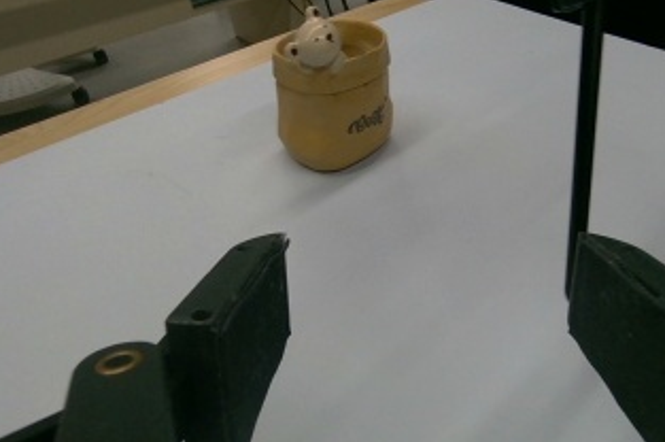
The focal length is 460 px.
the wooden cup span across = 7 centimeters
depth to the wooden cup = 29 centimeters
